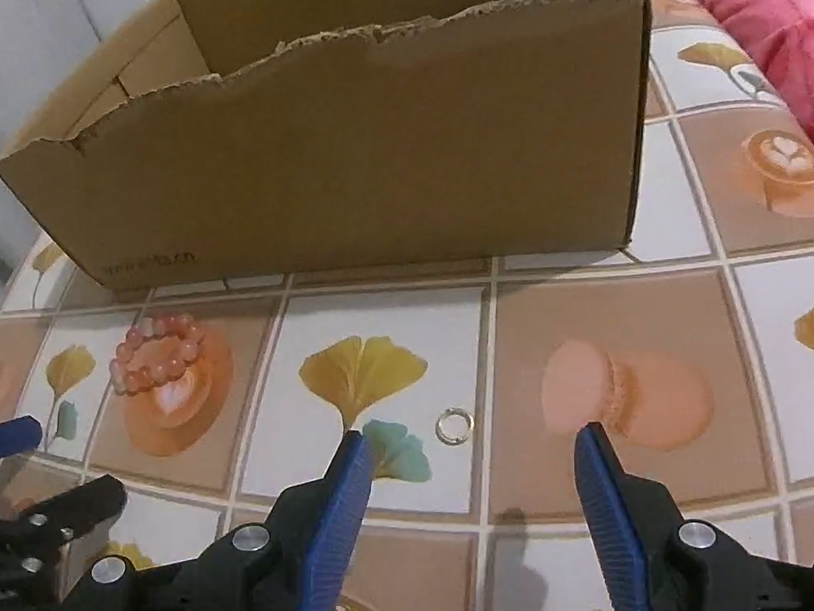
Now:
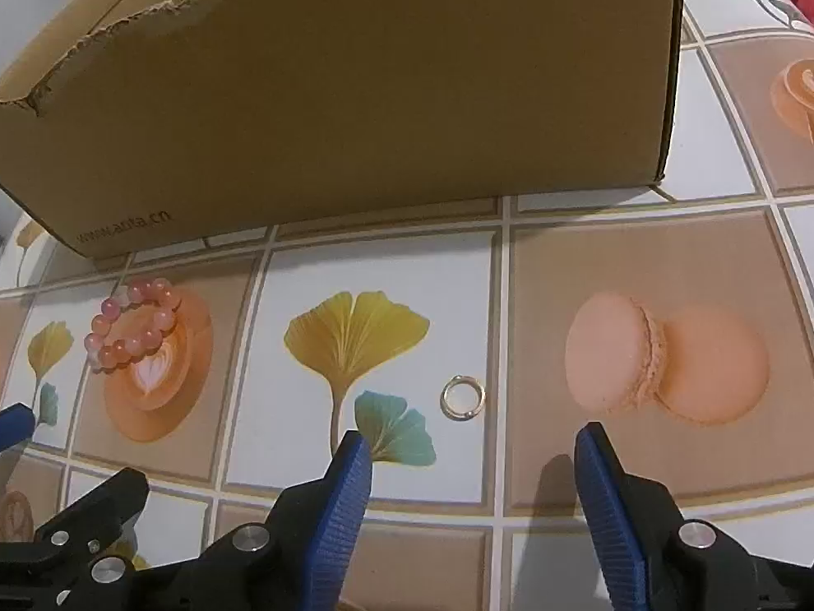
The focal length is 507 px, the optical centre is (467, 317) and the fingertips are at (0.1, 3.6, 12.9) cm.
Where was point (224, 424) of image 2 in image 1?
[239, 443]
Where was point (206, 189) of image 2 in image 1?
[232, 238]
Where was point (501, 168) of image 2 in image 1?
[491, 233]
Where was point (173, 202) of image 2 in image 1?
[198, 246]
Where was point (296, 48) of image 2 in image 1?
[323, 127]
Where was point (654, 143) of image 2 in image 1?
[621, 214]
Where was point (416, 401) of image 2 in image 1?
[414, 428]
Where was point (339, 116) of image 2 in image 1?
[356, 185]
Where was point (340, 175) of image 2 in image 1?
[353, 234]
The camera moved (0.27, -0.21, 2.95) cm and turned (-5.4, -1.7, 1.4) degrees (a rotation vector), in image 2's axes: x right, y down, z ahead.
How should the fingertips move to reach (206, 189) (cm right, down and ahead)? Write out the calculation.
In image 1: (232, 238)
Lens distortion: too large to triangulate
Depth: about 17.7 cm
Right of the camera: about -10.3 cm
Down from the camera: about -5.1 cm
From the fingertips = (right, down, depth) - fingertips = (-10.3, -5.1, 17.7) - (0.1, 3.6, 12.9) = (-10.4, -8.7, 4.8) cm
If I closed now, would that point be between the fingertips? no
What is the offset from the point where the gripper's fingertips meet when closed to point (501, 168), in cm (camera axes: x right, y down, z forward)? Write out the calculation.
In image 1: (491, 233)
Lens distortion: too large to triangulate
Depth: about 16.7 cm
Right of the camera: about 1.1 cm
Down from the camera: about -5.1 cm
From the fingertips = (right, down, depth) - fingertips = (1.1, -5.1, 16.7) - (0.1, 3.6, 12.9) = (1.0, -8.7, 3.8) cm
If I closed now, would that point be between the fingertips? no
